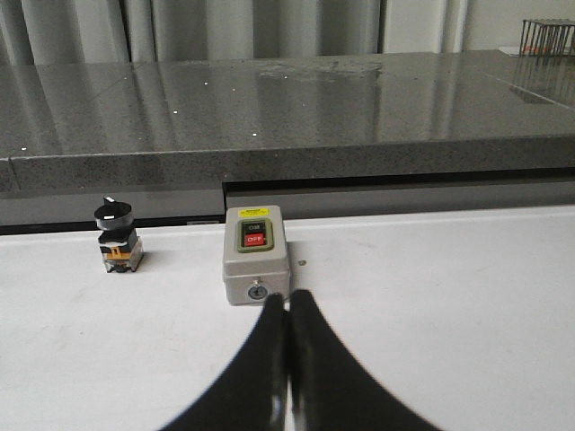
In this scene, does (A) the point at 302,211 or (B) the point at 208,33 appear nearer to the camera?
(A) the point at 302,211

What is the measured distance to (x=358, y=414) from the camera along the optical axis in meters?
0.063

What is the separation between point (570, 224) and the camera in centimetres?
52.3

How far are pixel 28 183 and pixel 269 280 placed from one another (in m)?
0.302

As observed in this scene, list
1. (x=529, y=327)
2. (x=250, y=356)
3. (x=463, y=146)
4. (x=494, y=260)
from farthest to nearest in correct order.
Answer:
(x=463, y=146) > (x=494, y=260) > (x=529, y=327) > (x=250, y=356)

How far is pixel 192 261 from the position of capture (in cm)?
46.8

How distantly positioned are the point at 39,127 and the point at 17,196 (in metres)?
0.121

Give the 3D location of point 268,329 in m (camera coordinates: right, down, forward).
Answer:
(-0.003, 0.026, 0.091)

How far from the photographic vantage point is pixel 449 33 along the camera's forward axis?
3.546 feet

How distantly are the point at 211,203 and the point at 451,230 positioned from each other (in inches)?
11.23

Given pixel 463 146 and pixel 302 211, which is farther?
pixel 302 211

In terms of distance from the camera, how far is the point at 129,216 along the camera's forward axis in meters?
0.436

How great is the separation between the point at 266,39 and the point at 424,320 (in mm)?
876

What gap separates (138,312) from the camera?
0.399 meters

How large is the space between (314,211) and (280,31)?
0.697 meters

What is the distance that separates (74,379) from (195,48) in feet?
2.923

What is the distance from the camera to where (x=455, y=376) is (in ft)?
1.082

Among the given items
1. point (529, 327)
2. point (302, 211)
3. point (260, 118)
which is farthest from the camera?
point (260, 118)

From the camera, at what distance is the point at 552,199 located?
0.560 meters

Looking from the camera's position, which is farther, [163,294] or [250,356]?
[163,294]

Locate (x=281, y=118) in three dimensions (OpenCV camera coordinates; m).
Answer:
(-0.004, -0.118, 0.600)

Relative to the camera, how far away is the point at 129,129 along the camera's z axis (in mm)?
567

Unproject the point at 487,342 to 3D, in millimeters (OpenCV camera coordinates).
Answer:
(163, 111, 359)
